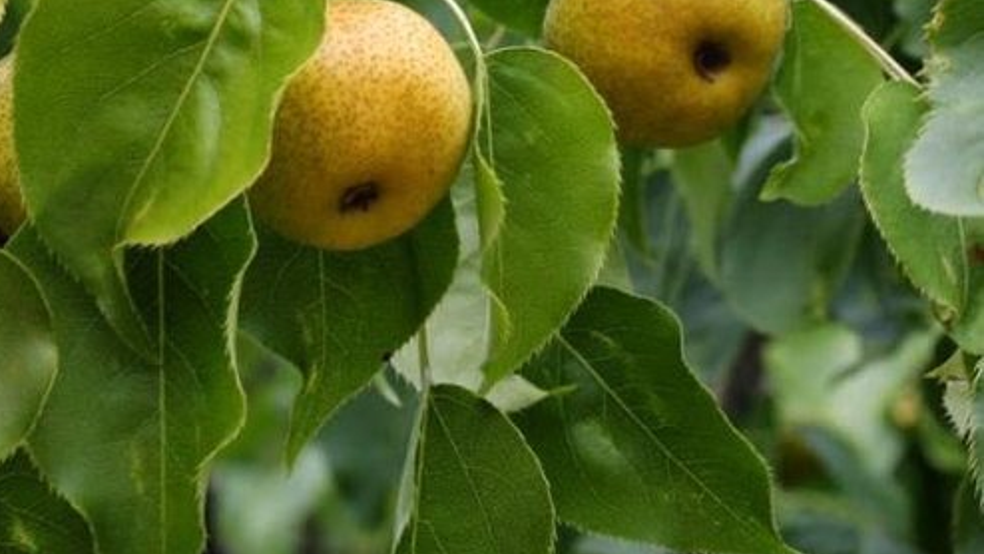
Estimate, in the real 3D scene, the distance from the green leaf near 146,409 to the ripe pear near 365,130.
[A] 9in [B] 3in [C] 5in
B

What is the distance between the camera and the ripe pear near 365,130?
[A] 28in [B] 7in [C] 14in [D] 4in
A

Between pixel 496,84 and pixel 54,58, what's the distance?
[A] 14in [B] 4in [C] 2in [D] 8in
B

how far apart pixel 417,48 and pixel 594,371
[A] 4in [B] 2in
A

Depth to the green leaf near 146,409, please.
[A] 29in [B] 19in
A

